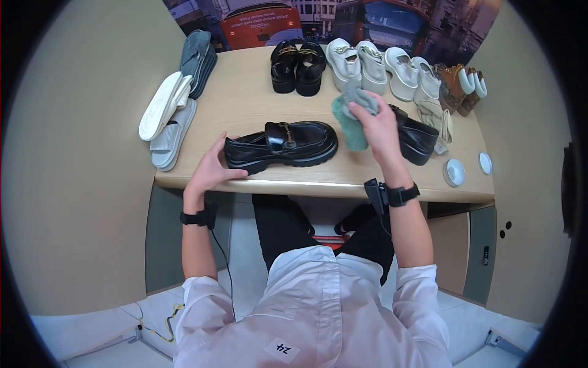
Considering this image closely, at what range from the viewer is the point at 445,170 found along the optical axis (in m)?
0.400

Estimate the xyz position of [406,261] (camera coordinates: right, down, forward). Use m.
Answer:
(0.224, 0.139, 0.295)

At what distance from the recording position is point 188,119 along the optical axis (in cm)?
51.0

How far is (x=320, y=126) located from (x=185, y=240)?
1.312 feet

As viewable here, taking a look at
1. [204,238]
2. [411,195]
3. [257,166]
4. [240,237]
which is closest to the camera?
[411,195]

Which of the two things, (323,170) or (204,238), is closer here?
(204,238)

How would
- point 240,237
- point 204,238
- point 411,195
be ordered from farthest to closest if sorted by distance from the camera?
1. point 240,237
2. point 204,238
3. point 411,195

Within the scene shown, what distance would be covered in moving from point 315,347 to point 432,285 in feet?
0.745

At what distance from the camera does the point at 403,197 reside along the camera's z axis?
28.9 cm

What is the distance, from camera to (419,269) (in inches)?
10.46

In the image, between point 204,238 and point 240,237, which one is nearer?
point 204,238

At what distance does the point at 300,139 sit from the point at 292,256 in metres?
0.352

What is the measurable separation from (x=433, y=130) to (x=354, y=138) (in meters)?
0.213

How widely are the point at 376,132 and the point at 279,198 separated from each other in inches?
21.89

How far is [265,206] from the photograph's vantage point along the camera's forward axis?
0.725m

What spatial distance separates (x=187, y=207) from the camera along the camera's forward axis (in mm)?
364

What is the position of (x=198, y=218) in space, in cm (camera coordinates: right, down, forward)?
(-20.3, 6.7, 38.6)

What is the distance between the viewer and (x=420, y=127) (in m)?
0.355

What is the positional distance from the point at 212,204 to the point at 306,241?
1.471 ft

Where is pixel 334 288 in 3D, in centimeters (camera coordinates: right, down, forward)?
(9.2, 20.6, 34.5)

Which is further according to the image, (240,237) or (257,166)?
(240,237)

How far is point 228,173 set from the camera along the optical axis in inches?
15.93

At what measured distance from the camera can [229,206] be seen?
1175 millimetres
